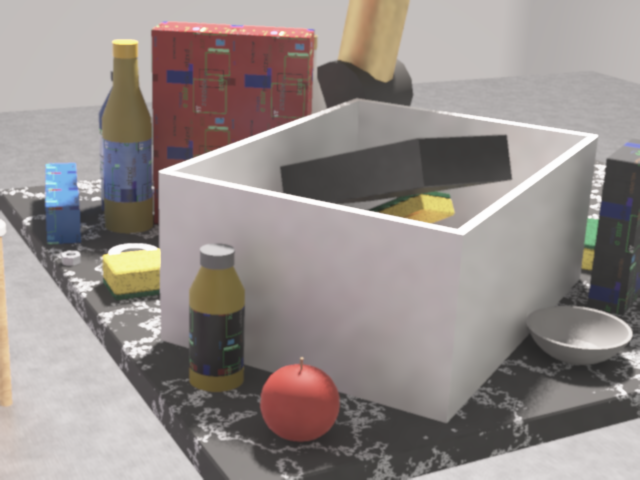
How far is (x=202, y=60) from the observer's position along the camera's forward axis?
129.5 cm

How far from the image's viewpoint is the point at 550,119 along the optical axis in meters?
5.768

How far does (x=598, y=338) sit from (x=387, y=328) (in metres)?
0.267

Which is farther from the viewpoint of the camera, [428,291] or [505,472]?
[505,472]

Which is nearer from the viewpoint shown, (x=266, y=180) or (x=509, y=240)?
(x=509, y=240)

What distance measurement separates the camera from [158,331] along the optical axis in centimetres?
107.0

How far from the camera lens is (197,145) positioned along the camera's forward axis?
1.331m

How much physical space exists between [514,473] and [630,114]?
3954 mm

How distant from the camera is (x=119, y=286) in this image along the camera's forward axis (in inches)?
44.65

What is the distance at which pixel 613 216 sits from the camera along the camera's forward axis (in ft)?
3.697

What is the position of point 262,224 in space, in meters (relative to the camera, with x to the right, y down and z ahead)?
(-0.051, -0.014, 0.955)

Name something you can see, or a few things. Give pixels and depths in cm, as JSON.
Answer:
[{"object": "bottle", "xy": [127, 147], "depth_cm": 130.1}, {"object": "nut", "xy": [71, 258], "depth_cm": 122.4}]

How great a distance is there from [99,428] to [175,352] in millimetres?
1591

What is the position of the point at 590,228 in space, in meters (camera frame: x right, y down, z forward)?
(0.330, -0.014, 1.322)

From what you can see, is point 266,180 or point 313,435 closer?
point 313,435

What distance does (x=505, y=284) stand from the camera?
992mm

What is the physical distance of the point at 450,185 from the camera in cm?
101.8

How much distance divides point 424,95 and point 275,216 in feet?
17.647
